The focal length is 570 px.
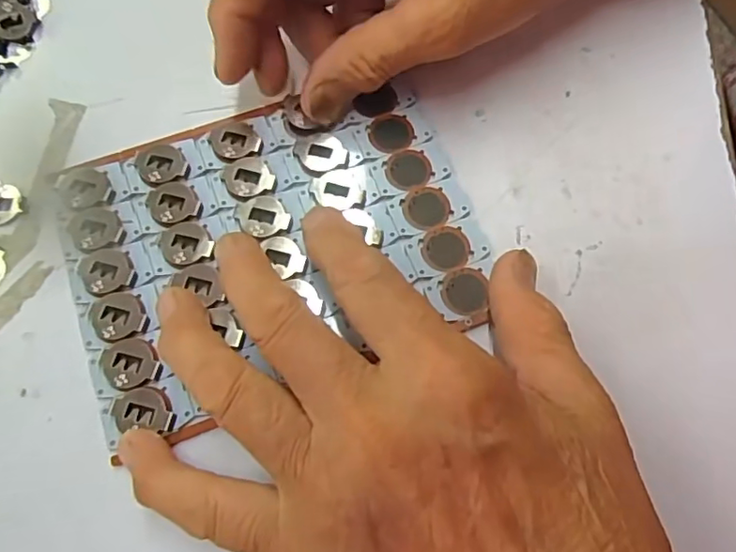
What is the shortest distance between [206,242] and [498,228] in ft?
0.366

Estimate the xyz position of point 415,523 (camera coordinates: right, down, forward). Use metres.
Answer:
(0.011, 0.058, 0.134)

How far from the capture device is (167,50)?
255 mm

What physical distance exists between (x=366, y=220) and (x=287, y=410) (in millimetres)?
85

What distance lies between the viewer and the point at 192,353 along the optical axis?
0.569 feet

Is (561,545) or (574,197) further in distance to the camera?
(574,197)

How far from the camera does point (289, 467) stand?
15.0 cm

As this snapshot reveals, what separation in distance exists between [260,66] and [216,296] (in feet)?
0.292

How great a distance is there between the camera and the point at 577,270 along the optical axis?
21.4 centimetres

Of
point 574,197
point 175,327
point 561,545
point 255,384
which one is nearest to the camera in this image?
point 561,545

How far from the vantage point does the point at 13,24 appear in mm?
247

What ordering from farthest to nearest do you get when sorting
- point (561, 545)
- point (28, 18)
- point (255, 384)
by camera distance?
point (28, 18) > point (255, 384) > point (561, 545)

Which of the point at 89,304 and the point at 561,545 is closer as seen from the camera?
the point at 561,545

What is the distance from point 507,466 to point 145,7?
9.94 inches

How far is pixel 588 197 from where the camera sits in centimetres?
22.5

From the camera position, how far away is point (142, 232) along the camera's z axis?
216 mm

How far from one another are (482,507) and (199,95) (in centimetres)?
19.8

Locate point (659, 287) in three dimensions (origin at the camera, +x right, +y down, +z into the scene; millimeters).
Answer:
(108, 4, 211)

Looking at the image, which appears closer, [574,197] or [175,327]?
[175,327]

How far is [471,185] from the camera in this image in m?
0.226

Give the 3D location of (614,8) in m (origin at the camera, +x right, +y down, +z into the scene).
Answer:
(0.111, -0.121, 0.257)

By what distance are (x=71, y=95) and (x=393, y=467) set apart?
20.8cm

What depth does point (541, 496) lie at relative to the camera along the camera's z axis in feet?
0.440
